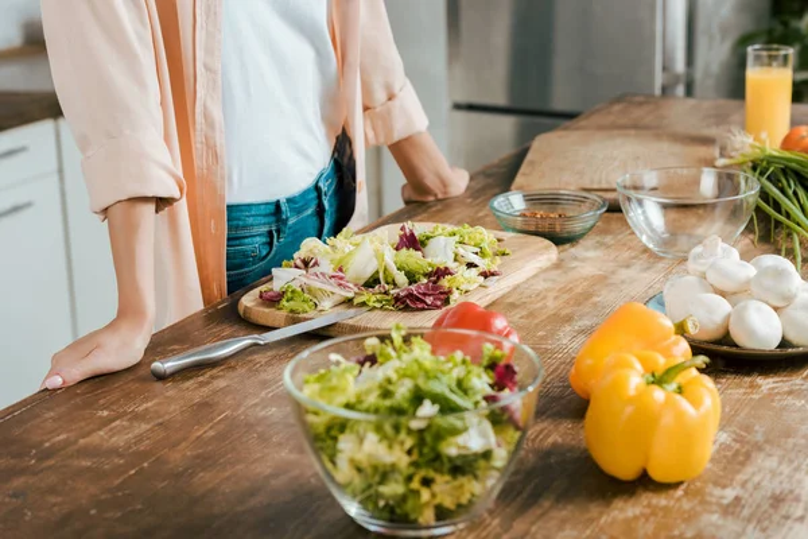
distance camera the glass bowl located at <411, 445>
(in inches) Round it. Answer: 47 inches from the camera.
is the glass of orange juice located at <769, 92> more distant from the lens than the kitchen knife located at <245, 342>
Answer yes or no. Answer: yes
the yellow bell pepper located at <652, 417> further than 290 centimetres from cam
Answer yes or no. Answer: no
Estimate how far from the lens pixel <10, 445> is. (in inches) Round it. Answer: That's 57 inches.
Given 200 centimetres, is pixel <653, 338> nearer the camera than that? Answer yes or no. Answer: yes
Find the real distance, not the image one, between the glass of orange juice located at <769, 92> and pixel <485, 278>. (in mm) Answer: It comes to 733 millimetres.
